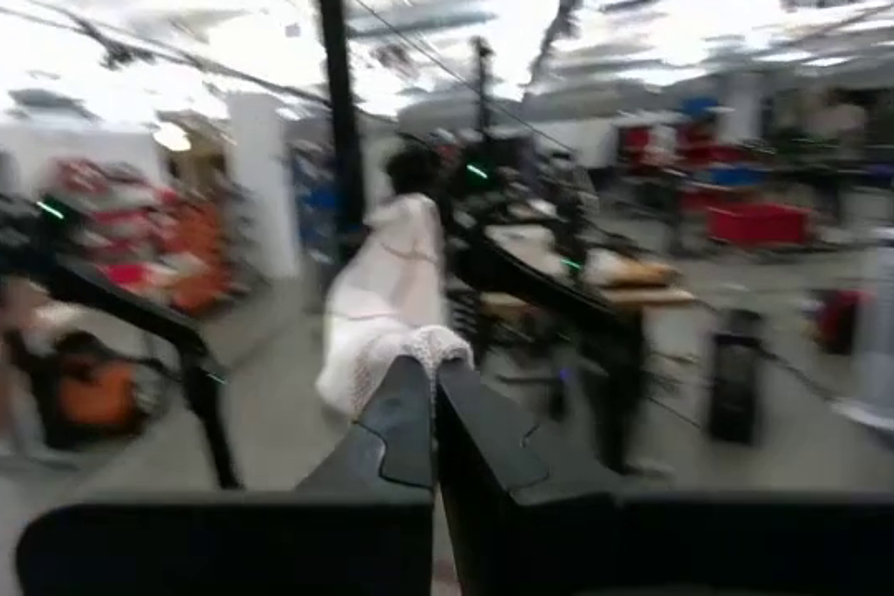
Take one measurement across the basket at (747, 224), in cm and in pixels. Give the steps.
Physical size ~ 30.0 cm
Edge pixels: (757, 204), (757, 245)
Apparent size = 245 - 204 = 41 px
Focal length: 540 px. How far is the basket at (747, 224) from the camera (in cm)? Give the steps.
Depth = focal length * physical size / apparent size = 540 * 30.0 / 41 = 395.1 cm
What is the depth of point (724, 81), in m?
5.028
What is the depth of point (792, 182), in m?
4.946
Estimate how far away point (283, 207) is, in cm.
553.0
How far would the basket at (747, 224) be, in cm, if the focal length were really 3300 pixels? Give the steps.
Depth = focal length * physical size / apparent size = 3300 * 30.0 / 41 = 2414.6 cm
